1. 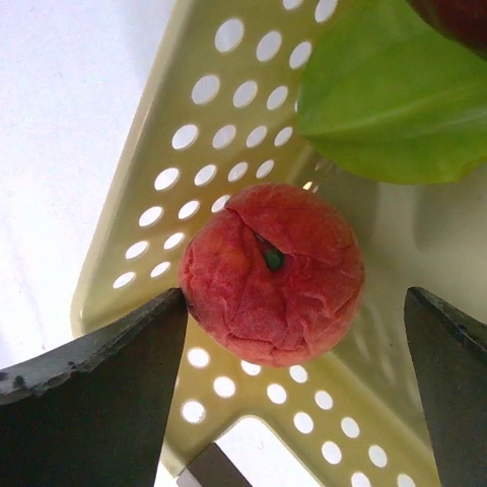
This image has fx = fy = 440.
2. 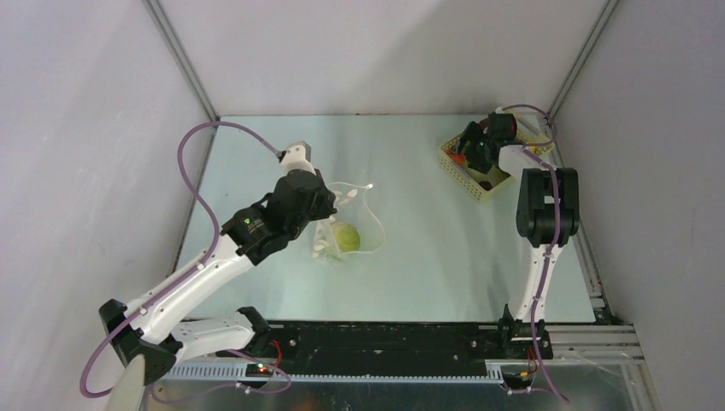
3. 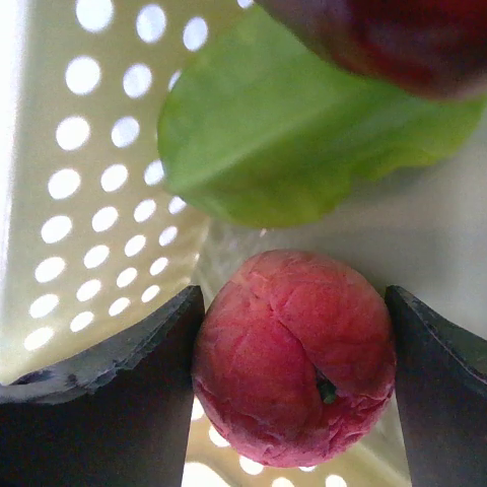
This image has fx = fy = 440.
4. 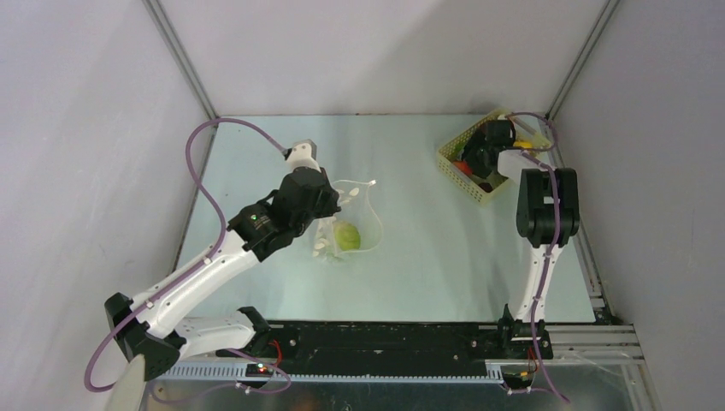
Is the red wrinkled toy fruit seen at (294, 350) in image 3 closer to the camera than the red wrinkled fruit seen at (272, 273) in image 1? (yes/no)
yes

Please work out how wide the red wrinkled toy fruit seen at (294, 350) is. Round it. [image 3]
2in

